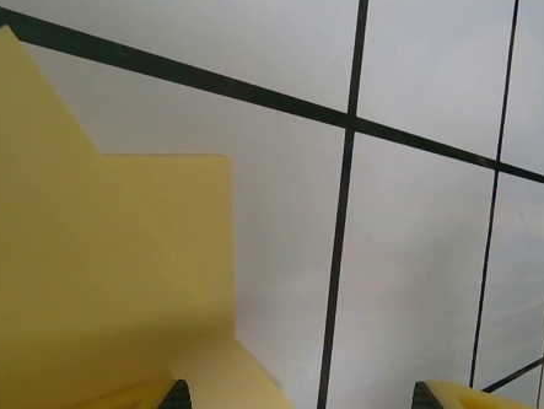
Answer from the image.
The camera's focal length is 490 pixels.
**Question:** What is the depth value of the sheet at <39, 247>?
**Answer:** approximately 7.8 cm

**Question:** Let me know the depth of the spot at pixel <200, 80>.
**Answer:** approximately 9.7 cm

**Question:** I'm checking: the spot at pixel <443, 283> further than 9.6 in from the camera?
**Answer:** no

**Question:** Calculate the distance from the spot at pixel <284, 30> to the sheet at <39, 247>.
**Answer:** approximately 6.9 cm

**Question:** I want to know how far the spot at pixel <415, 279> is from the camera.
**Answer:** approximately 16.0 cm

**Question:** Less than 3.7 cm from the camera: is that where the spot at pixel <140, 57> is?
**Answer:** no

